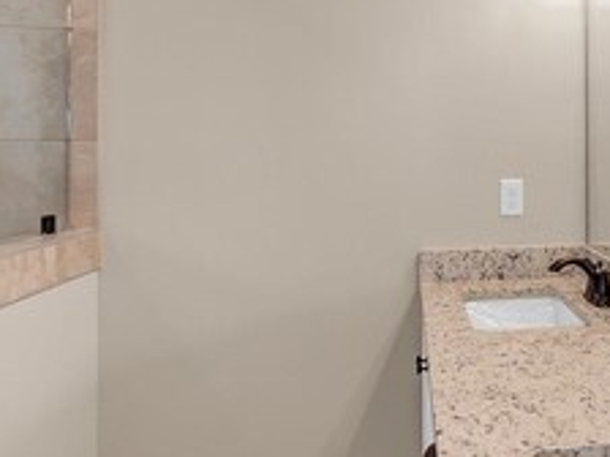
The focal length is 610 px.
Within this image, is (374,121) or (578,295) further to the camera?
(374,121)

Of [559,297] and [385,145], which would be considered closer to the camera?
[559,297]

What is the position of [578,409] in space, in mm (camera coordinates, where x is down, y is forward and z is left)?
(312, 982, -457)

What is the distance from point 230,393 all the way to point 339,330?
1.22 feet

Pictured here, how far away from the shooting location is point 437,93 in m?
1.97

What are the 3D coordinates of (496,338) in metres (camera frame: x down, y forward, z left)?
(0.26, 1.39, -0.44)

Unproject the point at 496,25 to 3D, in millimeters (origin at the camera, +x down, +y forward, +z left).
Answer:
(-674, 1907, -627)

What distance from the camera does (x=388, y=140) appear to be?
2.02m

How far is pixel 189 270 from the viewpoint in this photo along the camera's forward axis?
2.16 meters

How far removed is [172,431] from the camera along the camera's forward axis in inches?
87.3

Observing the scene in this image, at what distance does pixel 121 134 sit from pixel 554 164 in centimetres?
136

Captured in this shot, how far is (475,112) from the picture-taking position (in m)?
1.95

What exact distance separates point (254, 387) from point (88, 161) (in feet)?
2.80

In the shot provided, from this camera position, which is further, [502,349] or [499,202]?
[499,202]

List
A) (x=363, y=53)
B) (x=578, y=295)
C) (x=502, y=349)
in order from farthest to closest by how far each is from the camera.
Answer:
(x=363, y=53) > (x=578, y=295) > (x=502, y=349)

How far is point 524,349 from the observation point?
1.29 m

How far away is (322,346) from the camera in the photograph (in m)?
2.12

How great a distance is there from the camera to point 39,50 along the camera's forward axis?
214 centimetres

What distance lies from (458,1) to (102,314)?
4.82ft

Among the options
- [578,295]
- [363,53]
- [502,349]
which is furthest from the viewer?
[363,53]

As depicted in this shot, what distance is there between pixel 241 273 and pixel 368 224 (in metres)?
0.42

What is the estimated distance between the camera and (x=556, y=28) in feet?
6.15

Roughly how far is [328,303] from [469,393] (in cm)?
101
